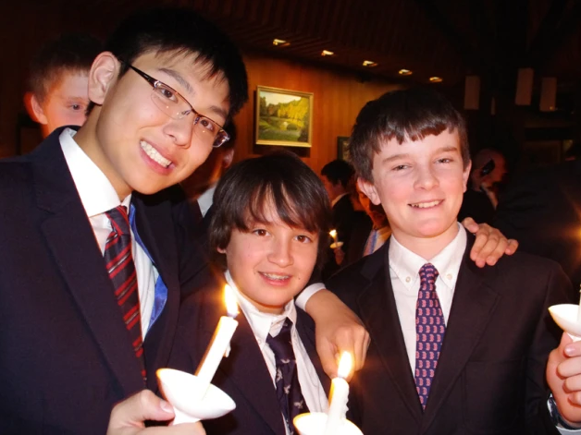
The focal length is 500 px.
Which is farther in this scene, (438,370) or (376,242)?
(376,242)

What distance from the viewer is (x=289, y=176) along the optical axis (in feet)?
6.71

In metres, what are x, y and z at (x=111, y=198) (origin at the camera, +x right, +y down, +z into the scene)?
(-0.53, -0.06, 1.49)

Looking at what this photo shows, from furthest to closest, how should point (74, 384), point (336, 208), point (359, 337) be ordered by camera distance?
point (336, 208), point (359, 337), point (74, 384)

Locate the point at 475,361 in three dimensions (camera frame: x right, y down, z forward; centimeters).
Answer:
(63, 49, 172)

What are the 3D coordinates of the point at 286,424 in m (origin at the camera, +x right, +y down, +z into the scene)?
(-0.01, 0.70, 1.71)

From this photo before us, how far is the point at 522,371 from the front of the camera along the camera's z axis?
1734 millimetres

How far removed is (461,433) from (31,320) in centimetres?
134

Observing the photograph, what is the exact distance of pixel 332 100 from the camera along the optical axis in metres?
8.87

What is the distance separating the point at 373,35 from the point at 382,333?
6.45 metres

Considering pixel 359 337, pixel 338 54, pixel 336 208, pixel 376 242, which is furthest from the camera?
pixel 338 54

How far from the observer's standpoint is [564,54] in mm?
7838

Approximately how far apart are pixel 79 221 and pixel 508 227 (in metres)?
2.17

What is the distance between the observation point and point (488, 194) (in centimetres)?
546

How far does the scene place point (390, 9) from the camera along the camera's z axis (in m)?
7.47

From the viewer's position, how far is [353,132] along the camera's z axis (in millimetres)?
2176

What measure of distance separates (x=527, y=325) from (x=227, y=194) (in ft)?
3.98

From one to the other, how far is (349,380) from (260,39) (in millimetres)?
5990

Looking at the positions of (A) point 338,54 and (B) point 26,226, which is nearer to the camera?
(B) point 26,226

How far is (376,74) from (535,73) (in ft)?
8.99

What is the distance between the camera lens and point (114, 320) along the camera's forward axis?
1277 millimetres

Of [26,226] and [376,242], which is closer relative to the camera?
[26,226]

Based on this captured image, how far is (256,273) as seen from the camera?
6.16ft
